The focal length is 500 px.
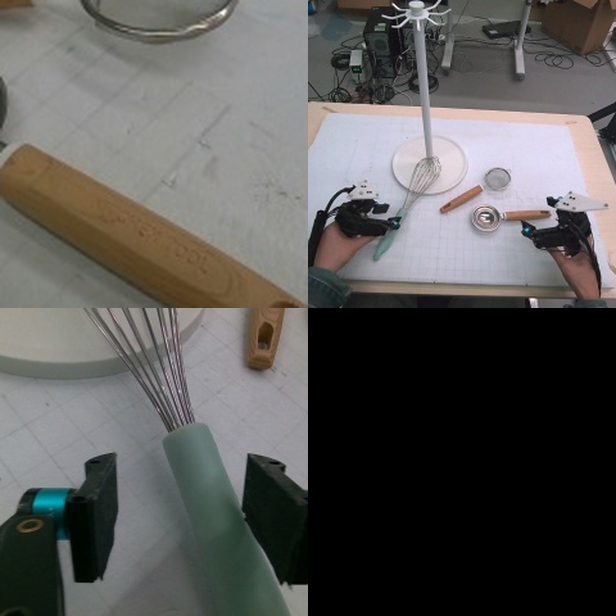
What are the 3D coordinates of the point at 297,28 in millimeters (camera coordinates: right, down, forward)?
(61, -55, 235)

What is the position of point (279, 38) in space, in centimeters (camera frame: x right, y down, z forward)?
(5.3, -5.0, 23.0)

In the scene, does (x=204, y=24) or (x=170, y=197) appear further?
(x=204, y=24)

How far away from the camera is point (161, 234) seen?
0.484 feet

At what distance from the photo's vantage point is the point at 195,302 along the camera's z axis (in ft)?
0.47

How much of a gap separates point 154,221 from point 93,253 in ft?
0.07

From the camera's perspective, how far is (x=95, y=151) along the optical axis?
0.18 m

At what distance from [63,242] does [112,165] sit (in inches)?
1.35

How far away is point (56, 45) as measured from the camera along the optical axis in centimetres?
21.8

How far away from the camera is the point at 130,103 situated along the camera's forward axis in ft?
0.66

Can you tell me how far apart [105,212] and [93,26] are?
4.27 inches

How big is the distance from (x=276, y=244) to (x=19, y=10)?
0.15 metres

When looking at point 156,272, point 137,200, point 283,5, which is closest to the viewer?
point 156,272

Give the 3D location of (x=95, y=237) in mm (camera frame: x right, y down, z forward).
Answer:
(-17, 25, 149)

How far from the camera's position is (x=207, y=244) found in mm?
151

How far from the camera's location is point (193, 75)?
8.37 inches

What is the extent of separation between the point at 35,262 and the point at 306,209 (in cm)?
9.0

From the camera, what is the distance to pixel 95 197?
15.3 centimetres

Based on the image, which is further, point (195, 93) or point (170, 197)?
point (195, 93)

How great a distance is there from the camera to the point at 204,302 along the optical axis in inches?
5.59

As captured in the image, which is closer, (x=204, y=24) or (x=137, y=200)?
(x=137, y=200)

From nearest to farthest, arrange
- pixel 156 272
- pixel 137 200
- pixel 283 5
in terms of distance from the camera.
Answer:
pixel 156 272 → pixel 137 200 → pixel 283 5
